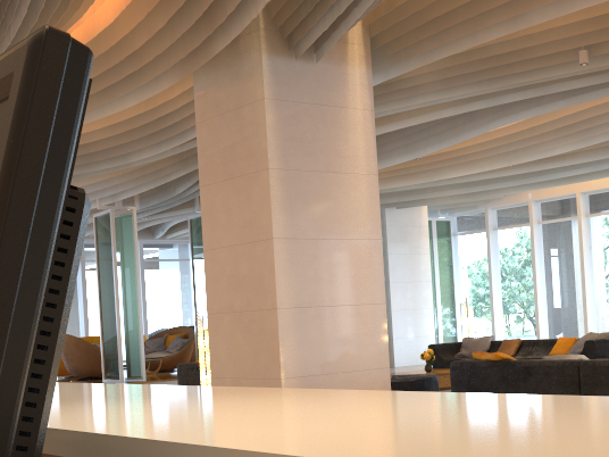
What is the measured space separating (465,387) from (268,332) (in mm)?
2699

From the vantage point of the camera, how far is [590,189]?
2060 cm

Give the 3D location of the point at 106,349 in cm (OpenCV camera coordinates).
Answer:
(-369, 229, 1943)

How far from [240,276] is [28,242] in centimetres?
902

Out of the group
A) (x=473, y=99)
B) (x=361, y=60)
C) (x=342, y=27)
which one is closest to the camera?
(x=342, y=27)

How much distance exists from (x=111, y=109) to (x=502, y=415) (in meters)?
11.1

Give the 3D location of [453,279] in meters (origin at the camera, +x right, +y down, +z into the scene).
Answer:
(3.57, 1.20, 23.89)

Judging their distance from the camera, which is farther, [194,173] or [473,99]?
[194,173]

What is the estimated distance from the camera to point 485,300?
23401 millimetres

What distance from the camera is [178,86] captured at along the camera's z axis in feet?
39.6

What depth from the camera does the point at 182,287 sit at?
27934 mm

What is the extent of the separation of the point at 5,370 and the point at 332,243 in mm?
8941

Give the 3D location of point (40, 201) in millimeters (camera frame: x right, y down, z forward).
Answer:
(-133, -13, 538)

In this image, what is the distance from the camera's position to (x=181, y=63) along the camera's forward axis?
998 centimetres

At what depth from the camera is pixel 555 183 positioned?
19.5m

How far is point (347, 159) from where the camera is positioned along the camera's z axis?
9658 millimetres

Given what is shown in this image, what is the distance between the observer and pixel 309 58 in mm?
9529

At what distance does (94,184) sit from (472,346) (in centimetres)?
729

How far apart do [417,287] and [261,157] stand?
1381 cm

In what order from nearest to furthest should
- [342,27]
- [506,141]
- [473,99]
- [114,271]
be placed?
[342,27] → [473,99] → [506,141] → [114,271]

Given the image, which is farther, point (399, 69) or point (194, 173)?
point (194, 173)

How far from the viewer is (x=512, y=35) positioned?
10.1 m
